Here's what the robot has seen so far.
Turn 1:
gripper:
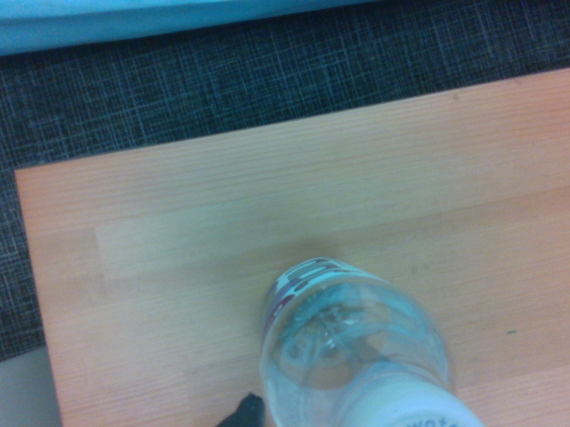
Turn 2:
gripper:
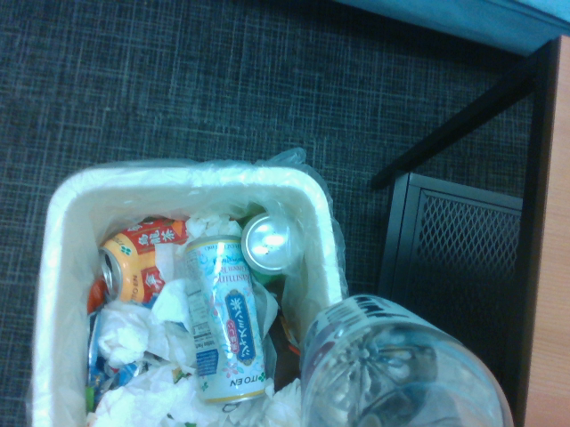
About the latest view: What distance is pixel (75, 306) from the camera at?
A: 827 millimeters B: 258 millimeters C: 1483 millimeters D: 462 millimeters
D
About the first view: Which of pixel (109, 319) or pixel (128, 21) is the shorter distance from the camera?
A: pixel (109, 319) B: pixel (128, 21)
A
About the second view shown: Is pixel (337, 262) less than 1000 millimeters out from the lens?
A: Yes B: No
A
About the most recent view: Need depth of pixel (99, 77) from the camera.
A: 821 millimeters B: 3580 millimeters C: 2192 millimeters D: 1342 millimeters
A
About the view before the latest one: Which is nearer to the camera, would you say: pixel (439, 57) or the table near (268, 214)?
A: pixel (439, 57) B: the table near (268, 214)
B
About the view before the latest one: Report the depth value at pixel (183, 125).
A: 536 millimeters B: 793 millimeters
B
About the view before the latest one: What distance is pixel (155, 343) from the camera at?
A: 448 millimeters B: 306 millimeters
B
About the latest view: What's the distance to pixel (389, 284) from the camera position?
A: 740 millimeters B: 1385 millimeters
A
